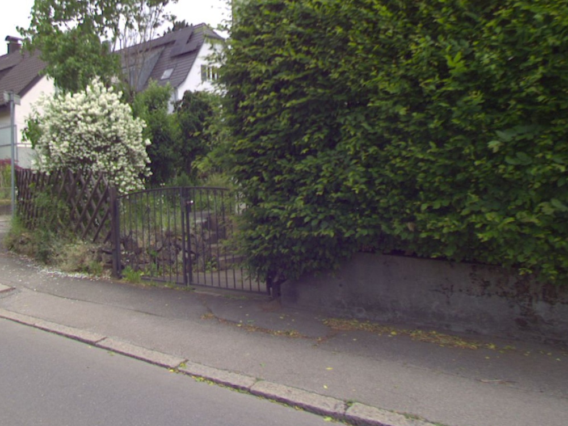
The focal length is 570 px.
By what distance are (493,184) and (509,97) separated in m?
0.65

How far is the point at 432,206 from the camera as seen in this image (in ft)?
16.2

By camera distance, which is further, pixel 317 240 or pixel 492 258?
pixel 317 240

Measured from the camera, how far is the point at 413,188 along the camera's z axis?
4970mm

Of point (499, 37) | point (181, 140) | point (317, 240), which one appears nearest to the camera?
point (499, 37)

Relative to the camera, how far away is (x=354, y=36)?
5083 mm

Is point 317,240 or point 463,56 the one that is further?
point 317,240

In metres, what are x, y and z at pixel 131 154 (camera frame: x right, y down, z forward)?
(-2.25, -0.83, 8.09)

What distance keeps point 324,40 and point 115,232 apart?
13.1 feet

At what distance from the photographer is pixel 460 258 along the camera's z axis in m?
5.03

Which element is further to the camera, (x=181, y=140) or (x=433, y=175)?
(x=181, y=140)

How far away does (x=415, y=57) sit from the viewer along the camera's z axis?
486cm

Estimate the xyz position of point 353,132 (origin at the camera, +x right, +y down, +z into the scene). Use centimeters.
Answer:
(60, -70, 519)

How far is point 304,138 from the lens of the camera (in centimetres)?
547

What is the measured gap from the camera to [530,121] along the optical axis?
14.7 feet

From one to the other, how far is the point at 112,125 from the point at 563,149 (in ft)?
19.0

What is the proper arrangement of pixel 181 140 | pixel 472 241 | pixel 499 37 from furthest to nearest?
pixel 181 140 → pixel 472 241 → pixel 499 37

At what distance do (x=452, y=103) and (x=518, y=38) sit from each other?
2.05ft

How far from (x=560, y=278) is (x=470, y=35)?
186 centimetres

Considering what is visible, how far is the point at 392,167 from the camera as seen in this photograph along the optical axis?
500cm

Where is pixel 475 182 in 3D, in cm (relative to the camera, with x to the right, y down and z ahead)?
(145, -25, 478)

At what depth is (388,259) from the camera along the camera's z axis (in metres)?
5.36

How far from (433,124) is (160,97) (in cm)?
1028
